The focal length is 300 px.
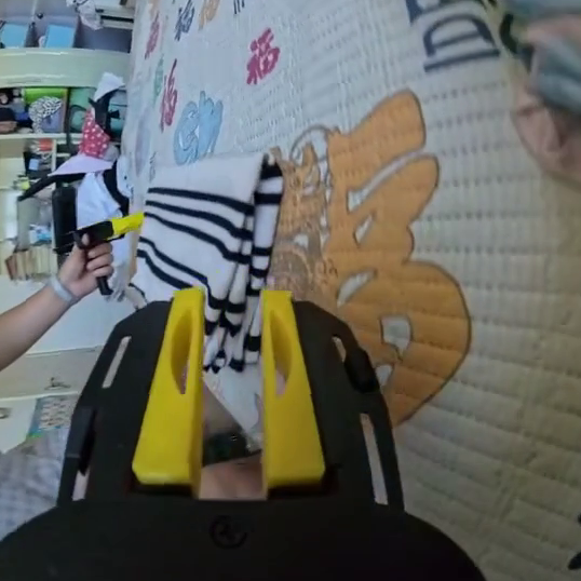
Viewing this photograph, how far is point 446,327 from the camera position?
0.111 metres

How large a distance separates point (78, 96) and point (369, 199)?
280.0 centimetres

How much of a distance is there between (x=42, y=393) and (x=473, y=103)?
2592 mm

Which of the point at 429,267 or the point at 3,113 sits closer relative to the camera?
the point at 429,267

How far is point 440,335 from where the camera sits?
0.114 m

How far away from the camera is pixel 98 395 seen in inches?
2.59

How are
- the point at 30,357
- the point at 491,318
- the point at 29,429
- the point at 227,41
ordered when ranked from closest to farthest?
the point at 491,318, the point at 227,41, the point at 29,429, the point at 30,357

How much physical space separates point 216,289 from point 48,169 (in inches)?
104.26

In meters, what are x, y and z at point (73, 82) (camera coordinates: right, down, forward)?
(-1.679, -1.749, 1.712)

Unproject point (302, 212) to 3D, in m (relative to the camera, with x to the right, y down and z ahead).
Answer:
(0.008, -0.045, 0.173)

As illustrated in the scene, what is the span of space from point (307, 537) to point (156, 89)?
2.022ft

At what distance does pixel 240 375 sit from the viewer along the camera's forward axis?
0.244 m

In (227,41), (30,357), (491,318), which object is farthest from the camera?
(30,357)

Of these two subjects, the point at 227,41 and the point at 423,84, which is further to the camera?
the point at 227,41

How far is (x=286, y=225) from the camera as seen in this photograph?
0.186 meters

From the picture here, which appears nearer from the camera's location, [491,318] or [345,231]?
[491,318]

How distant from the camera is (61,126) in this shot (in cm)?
171.0

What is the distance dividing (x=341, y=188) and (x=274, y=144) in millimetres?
69

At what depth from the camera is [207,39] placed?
0.815ft

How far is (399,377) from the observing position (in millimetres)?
130

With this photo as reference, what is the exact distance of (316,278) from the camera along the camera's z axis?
16.9cm

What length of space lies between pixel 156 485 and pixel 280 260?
0.156 m

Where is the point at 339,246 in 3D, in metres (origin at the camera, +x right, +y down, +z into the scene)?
(0.025, -0.022, 0.153)
